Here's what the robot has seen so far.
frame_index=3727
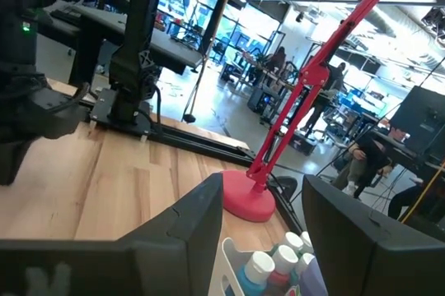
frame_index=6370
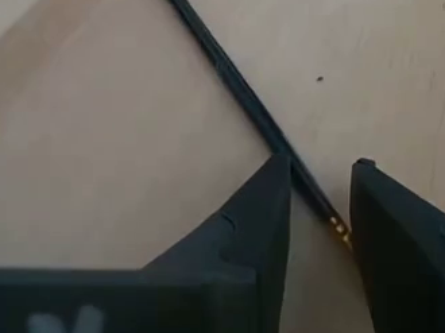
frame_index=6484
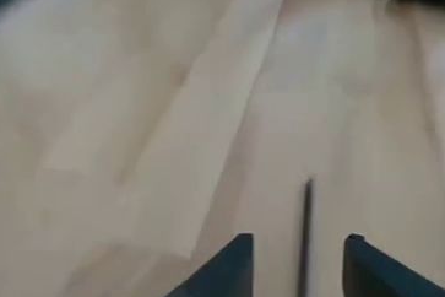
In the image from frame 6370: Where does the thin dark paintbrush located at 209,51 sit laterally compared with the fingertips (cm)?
left: 3.1 cm
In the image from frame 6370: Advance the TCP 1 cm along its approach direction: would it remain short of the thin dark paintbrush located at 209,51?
yes
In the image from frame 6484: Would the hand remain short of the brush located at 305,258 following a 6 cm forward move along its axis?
yes
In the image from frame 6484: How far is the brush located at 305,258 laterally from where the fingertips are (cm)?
right: 0.9 cm
